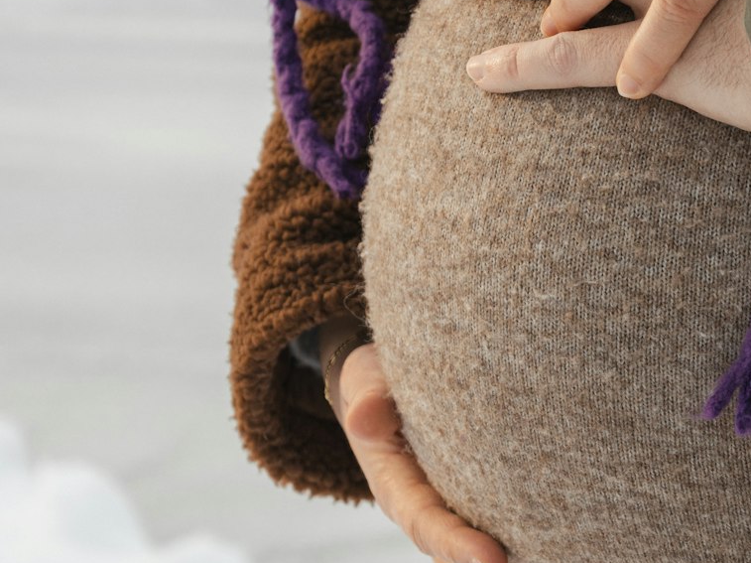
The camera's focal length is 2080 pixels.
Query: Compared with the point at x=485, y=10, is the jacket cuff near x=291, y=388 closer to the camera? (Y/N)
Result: N.
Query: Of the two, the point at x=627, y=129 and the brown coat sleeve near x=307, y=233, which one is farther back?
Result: brown coat sleeve near x=307, y=233
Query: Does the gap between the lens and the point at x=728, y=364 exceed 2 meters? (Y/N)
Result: N.
